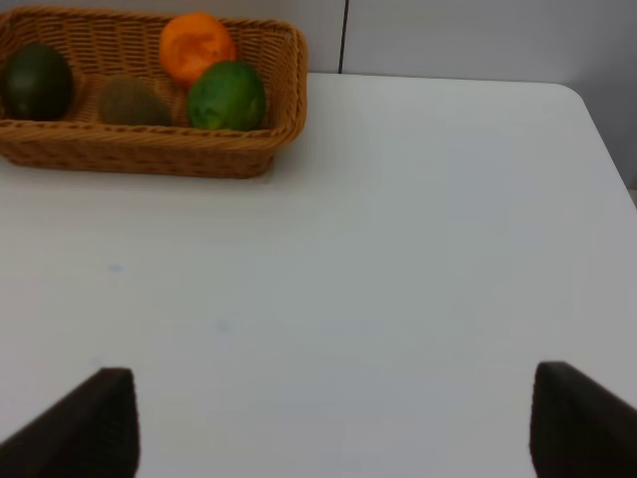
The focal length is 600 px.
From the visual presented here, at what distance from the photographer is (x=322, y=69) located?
0.669m

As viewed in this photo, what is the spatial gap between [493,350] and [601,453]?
356 mm

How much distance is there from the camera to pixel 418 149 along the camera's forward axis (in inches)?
23.16

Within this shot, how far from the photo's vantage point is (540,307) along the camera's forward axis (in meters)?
0.468

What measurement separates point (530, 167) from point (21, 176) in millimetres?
461

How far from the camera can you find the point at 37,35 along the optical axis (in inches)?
23.85

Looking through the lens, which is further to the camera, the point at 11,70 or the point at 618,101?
the point at 618,101

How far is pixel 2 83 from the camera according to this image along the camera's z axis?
0.537 meters

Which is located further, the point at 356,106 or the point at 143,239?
the point at 356,106

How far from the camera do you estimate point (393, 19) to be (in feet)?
2.046

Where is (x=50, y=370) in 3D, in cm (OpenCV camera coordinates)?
(-18.1, 8.7, 40.8)

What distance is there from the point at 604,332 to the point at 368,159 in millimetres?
250

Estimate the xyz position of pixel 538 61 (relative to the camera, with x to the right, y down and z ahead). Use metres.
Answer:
(0.234, -0.193, 0.658)

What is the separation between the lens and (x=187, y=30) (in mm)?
566

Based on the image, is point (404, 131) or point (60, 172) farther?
point (404, 131)

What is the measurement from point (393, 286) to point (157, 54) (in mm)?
348

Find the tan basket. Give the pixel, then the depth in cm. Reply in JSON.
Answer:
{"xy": [150, 154], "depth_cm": 50.6}

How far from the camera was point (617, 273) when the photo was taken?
49.7 centimetres
